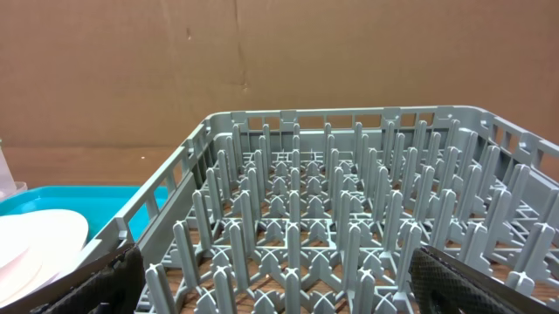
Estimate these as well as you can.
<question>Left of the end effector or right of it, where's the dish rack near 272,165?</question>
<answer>left</answer>
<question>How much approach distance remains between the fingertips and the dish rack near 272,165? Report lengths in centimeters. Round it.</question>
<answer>40</answer>
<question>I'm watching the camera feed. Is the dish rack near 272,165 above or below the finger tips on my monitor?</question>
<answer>above</answer>
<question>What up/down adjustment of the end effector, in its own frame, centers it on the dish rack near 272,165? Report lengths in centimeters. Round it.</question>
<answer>down 16</answer>
